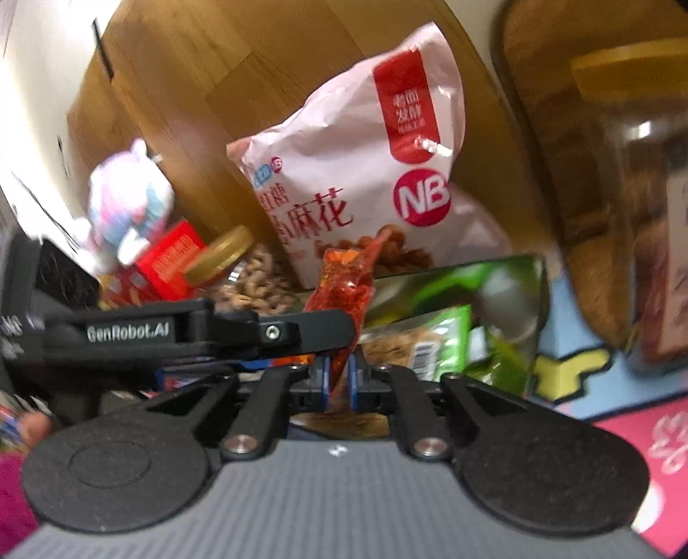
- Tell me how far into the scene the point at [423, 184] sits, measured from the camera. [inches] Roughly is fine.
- I'd estimate 8 in.
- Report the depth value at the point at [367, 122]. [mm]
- It's about 228 mm away.
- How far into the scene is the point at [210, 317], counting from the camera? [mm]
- Close to 98 mm.
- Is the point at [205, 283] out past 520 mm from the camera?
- No
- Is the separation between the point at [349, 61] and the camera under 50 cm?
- Yes
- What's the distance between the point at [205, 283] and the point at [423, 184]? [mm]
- Close to 229 mm.
